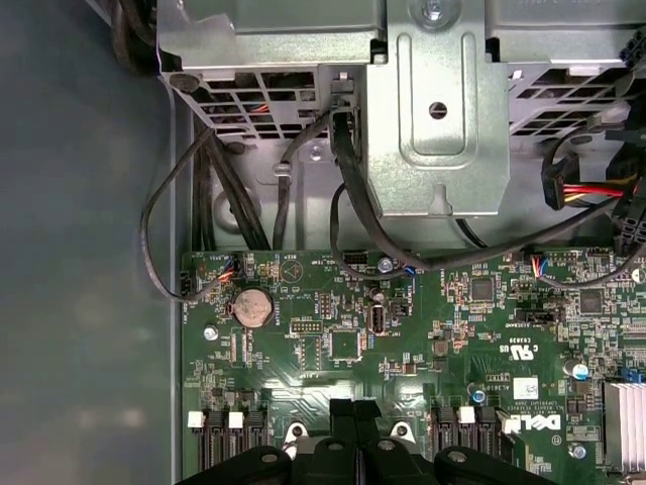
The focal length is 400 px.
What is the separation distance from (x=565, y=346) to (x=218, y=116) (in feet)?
0.704

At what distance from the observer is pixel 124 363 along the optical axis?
0.531 ft

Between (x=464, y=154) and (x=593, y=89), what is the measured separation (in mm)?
75

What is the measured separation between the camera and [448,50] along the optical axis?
13.5 centimetres

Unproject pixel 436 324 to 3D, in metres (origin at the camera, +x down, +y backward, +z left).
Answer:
(0.041, -0.214, -0.061)

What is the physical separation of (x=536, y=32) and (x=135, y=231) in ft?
0.569

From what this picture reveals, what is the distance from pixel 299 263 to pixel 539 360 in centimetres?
13.9

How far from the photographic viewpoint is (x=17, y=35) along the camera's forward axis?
0.106m

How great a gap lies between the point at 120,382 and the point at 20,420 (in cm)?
5.4

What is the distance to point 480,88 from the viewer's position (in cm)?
13.5

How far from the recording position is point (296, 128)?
207 mm

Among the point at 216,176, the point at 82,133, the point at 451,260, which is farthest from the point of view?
the point at 216,176

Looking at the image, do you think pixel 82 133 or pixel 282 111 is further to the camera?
pixel 282 111

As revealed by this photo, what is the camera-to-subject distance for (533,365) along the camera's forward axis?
21.2cm

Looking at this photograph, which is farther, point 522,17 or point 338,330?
point 338,330

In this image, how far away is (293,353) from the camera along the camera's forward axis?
0.215 m

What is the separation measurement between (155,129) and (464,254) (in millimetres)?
167

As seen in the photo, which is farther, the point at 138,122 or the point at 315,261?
the point at 315,261

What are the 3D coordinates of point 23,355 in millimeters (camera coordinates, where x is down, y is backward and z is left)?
(29, -106, 80)

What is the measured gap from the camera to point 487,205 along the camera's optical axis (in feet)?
0.441

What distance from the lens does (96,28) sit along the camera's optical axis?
14.3 centimetres

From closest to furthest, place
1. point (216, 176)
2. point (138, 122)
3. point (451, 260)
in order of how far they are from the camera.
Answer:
point (138, 122), point (451, 260), point (216, 176)

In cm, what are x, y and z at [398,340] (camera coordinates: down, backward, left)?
(4.9, -21.4, -4.0)
